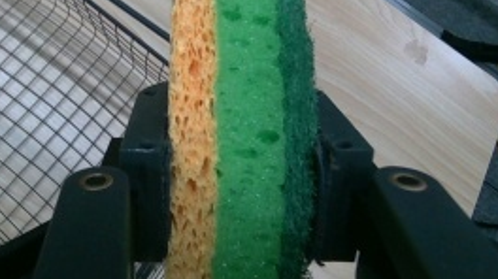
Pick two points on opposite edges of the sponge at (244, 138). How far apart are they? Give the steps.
Physical span ≈ 2.7 cm
Edges: (170, 136), (313, 140)
Span in the image = sqrt((313 - 170)^2 + (140 - 136)^2) = 143 px
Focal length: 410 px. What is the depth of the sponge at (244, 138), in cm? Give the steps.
Distance = focal length * physical span / span in the image = 410 * 2.7 / 143 = 7.7 cm
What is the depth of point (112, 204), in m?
0.065
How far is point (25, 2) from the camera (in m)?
0.322
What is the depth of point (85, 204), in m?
0.064
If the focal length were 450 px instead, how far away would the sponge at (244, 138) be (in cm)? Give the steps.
Distance = focal length * physical span / span in the image = 450 * 2.7 / 143 = 8.5 cm
